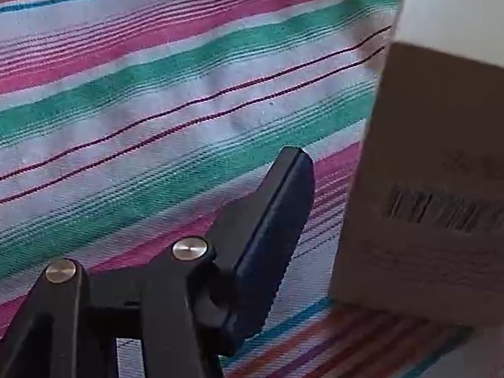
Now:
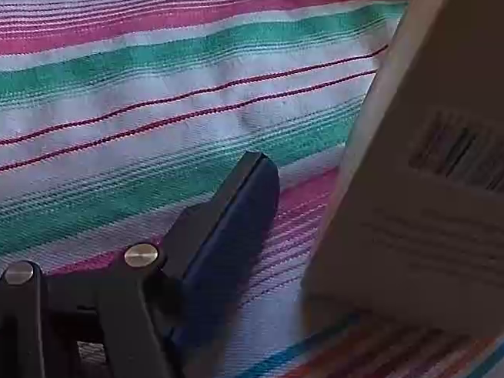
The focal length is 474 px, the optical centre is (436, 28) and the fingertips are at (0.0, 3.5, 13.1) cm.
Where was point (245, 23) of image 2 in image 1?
[235, 30]
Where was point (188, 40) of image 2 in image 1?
[184, 53]
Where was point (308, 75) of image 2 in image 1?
[294, 74]
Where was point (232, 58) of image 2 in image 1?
[224, 67]
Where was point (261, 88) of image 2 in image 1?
[249, 93]
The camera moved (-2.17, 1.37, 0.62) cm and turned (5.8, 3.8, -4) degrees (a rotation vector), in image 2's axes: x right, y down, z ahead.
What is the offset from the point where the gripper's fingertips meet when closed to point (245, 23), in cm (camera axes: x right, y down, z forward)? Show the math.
In image 1: (235, 30)
Lens distortion: too large to triangulate
Estimated depth ≈ 16.2 cm
Right of the camera ≈ -6.9 cm
Down from the camera ≈ -0.2 cm
Offset = (right, down, depth) − fingertips = (-6.9, -0.2, 16.2) − (0.0, 3.5, 13.1) = (-6.9, -3.7, 3.1) cm
Would closing now pinch that exact spot? no
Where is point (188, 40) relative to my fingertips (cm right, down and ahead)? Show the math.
In image 1: (184, 53)
Lens distortion: too large to triangulate
Estimated depth ≈ 14.5 cm
Right of the camera ≈ -8.4 cm
Down from the camera ≈ 0.4 cm
Offset = (right, down, depth) − fingertips = (-8.4, 0.4, 14.5) − (0.0, 3.5, 13.1) = (-8.4, -3.1, 1.4) cm
Would closing now pinch that exact spot? no
